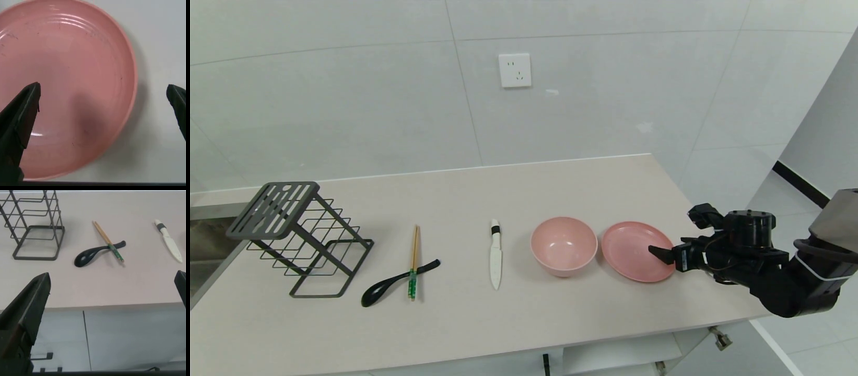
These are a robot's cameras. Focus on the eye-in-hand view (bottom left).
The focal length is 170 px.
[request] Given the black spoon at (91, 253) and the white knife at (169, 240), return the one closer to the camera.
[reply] The black spoon is in front.
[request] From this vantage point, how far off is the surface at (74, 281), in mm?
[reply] Estimated at 400mm.
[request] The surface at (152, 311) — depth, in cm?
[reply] Its depth is about 41.1cm.
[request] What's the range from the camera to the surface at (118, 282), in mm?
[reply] Approximately 398mm.
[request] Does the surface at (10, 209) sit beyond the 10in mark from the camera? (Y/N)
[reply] Y.
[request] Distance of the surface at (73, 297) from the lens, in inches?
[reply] It's 14.6in away.
